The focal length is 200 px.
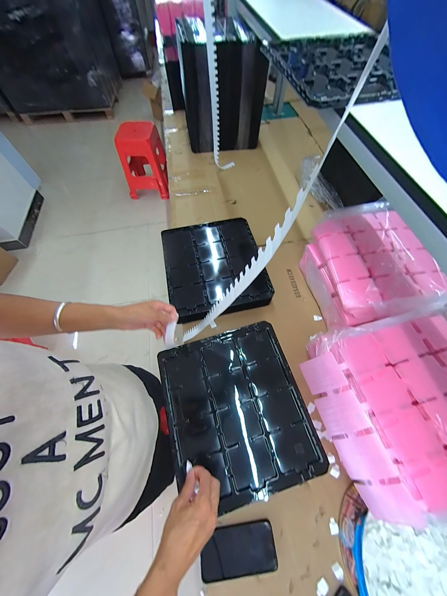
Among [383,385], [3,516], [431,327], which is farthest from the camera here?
[431,327]

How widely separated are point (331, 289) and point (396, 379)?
27.4 centimetres

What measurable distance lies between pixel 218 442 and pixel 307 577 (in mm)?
326

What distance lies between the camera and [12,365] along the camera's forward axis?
0.666 ft

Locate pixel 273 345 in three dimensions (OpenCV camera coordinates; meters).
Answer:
(0.143, 0.137, 0.582)

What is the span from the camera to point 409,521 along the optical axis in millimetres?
369

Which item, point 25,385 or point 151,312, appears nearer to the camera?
point 25,385

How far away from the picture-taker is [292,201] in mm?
1008

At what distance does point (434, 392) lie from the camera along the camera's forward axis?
17.01 inches

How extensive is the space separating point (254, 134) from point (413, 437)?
4.482 feet

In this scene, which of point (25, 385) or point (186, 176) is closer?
point (25, 385)

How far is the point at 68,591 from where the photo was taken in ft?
3.092

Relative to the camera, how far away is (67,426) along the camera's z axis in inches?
8.83

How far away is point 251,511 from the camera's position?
492 millimetres

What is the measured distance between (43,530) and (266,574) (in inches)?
20.87

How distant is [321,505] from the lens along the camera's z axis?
0.493m

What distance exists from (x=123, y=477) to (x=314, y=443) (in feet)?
1.337

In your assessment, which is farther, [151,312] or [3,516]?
[151,312]

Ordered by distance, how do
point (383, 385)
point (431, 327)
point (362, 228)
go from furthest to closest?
point (362, 228) > point (431, 327) > point (383, 385)

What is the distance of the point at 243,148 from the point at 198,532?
1458 millimetres

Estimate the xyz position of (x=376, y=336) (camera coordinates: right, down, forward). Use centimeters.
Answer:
(35.8, 9.0, 47.7)

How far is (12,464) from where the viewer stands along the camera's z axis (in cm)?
18.3

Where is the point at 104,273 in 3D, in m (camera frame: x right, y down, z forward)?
(-1.158, -0.240, 1.982)
